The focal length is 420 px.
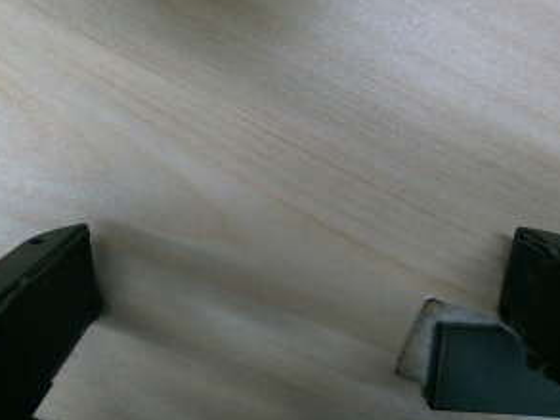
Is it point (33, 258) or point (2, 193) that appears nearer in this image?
point (33, 258)

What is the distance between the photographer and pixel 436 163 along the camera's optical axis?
9.4 cm

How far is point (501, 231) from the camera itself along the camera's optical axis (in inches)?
3.78

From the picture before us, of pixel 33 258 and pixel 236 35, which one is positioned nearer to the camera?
pixel 33 258

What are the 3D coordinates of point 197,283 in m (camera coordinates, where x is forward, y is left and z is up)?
(0.094, 0.019, -0.017)

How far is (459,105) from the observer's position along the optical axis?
3.65 inches

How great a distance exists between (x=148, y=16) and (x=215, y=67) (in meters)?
0.018

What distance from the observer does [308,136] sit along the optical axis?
9.2cm

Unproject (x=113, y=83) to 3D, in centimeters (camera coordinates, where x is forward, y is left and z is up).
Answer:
(8.9, 3.6, 2.8)

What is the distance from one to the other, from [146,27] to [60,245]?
49mm

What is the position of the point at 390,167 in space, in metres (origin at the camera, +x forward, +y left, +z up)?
(0.093, -0.024, 0.010)

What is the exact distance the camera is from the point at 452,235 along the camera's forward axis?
96 mm

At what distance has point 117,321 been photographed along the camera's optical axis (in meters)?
0.094

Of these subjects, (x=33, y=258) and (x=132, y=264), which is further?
(x=132, y=264)

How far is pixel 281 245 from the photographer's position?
94 millimetres

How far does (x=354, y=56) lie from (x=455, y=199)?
0.039m

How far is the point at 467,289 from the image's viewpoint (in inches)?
3.82

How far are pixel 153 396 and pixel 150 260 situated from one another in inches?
1.31

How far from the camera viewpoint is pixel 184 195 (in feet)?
0.302

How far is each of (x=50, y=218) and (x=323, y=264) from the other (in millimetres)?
63

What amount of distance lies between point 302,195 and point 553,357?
55 millimetres
